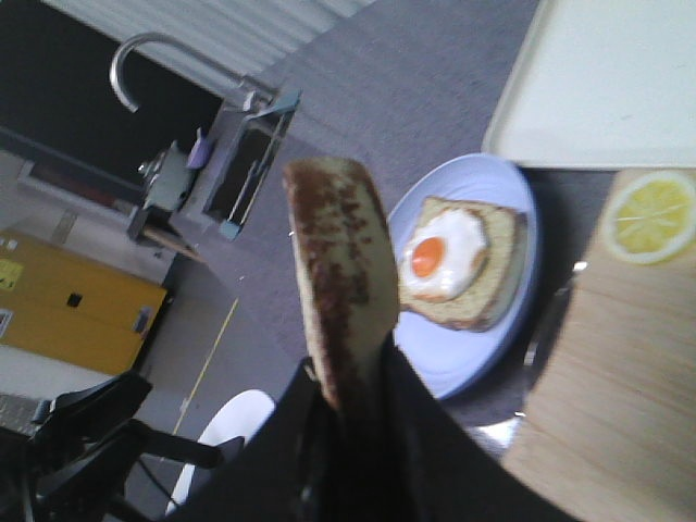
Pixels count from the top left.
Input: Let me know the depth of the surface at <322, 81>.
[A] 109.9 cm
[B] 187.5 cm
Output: A
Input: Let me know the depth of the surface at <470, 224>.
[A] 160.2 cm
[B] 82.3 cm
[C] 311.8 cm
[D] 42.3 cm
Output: D
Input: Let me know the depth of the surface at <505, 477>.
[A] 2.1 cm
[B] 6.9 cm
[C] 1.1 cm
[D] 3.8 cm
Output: B
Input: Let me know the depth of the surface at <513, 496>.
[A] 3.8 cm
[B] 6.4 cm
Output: B
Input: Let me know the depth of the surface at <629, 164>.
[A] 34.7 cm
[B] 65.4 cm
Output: A
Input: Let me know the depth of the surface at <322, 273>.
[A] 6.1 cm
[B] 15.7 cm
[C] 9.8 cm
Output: C
